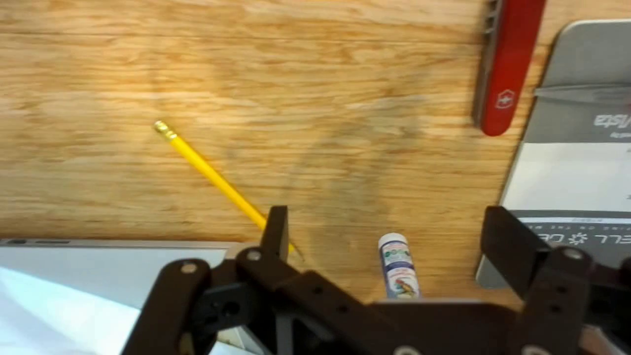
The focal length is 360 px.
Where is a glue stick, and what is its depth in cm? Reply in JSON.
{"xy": [400, 268], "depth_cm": 25.6}
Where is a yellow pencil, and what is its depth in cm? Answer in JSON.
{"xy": [209, 172], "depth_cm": 24.5}
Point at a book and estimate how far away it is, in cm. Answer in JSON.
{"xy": [576, 172], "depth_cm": 24.4}
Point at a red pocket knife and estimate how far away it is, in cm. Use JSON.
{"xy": [513, 68], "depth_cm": 19.3}
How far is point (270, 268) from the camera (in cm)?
10.8
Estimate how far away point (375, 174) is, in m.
0.251
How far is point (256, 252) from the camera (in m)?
0.116
